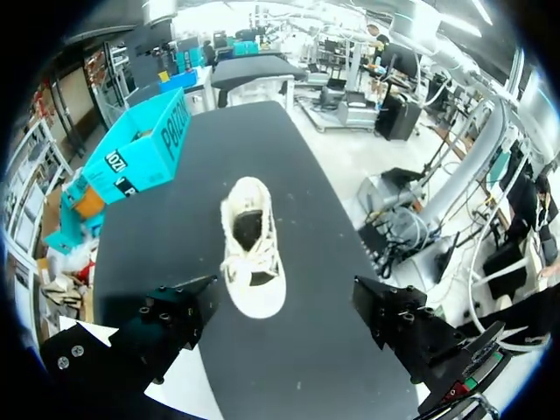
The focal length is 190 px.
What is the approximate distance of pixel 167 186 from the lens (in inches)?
16.62

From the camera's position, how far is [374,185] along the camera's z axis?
1.04 meters

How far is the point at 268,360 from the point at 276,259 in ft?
0.58

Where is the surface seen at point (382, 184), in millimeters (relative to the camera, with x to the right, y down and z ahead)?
(593, -205, 1043)

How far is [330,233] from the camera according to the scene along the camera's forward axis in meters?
0.37

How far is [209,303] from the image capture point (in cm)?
8.5

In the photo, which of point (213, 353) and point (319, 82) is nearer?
point (213, 353)

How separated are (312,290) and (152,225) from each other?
388 millimetres

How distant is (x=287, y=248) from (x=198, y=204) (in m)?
0.23

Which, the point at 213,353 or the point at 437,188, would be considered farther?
the point at 437,188

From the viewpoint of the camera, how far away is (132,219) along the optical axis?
363mm

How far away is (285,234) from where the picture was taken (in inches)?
14.35

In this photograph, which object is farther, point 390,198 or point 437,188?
point 437,188

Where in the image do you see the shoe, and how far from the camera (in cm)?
[252,254], 25.3 cm

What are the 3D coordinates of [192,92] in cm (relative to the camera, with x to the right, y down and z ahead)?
(-70.8, -92.8, 101.0)

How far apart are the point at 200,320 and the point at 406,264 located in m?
1.05

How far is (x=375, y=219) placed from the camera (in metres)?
1.08

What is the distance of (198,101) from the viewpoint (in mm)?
1251
